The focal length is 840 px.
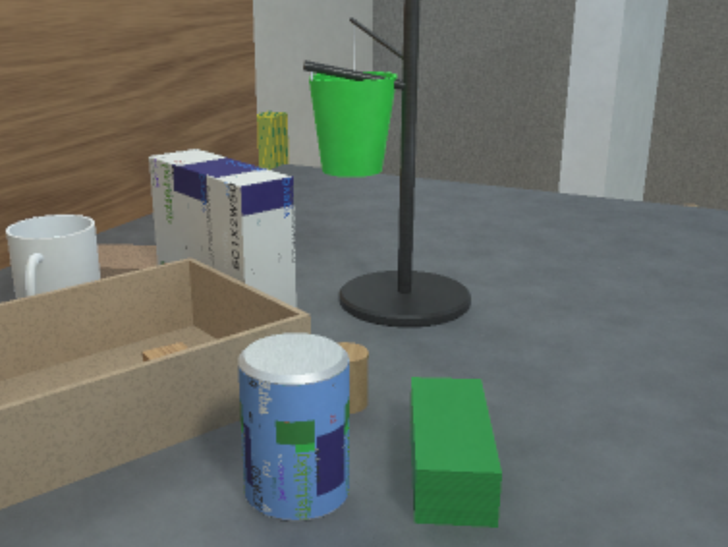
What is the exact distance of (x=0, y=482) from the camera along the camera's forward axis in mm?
560

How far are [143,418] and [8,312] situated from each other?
7.87 inches

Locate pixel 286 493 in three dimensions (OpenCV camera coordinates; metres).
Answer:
(-0.051, 0.145, 0.552)

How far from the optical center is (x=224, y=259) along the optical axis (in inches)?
32.24

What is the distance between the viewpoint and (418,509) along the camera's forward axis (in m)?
0.56

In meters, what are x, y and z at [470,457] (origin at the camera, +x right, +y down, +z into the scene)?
(0.070, 0.122, 0.569)

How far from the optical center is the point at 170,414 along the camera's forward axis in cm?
64.3

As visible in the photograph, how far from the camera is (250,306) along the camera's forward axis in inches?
30.46

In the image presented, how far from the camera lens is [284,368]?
53.6 centimetres

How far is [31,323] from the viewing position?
2.457 ft

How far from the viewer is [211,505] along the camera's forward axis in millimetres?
578

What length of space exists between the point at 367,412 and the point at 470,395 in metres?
0.10

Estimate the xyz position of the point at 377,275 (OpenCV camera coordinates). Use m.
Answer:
(0.015, 0.003, 0.987)

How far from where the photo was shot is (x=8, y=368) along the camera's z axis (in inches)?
29.31
